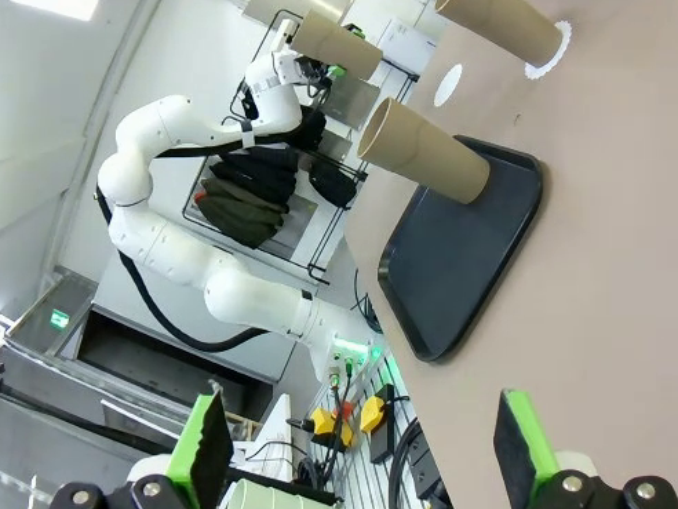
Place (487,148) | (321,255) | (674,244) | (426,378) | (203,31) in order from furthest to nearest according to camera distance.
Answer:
(321,255) > (203,31) > (487,148) > (426,378) > (674,244)

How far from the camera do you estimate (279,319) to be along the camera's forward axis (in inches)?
41.17

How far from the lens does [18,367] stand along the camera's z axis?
3.190 metres

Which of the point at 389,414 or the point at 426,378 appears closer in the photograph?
the point at 426,378

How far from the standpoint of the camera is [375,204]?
105.7 cm

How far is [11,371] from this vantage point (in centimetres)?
312.0

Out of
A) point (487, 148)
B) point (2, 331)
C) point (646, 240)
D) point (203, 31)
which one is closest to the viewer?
point (646, 240)

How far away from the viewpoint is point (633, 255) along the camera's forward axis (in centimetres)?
33.8

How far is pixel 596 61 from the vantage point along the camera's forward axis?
1.567 ft

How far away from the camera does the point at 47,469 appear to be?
262.2 centimetres

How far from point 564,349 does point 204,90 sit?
164.19 inches

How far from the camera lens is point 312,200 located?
453.4 cm

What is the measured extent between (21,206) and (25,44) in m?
1.268

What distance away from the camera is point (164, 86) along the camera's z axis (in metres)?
3.975

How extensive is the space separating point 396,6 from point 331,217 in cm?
201.4

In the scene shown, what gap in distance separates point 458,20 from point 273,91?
0.571m

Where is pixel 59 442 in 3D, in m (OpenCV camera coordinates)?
(-1.908, 1.263, 2.860)

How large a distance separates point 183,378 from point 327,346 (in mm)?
4821

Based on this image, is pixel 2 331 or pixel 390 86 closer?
pixel 2 331

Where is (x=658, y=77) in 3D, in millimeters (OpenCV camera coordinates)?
(292, -164, 373)

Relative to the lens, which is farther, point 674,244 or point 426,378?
point 426,378

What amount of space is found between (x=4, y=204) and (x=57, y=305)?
1516 millimetres

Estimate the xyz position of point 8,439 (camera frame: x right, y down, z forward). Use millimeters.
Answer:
(-2187, 1202, 2623)
